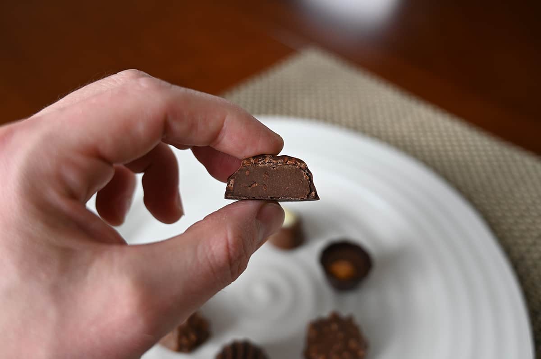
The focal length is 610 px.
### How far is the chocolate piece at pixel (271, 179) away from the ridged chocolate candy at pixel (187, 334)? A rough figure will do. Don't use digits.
Four inches.

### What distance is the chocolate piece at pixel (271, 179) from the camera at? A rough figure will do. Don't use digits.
Eight inches.

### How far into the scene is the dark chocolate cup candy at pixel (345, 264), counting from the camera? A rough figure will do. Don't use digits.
Twelve inches.

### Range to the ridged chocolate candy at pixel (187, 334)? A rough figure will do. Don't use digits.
Eleven inches.

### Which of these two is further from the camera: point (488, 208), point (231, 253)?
Point (488, 208).

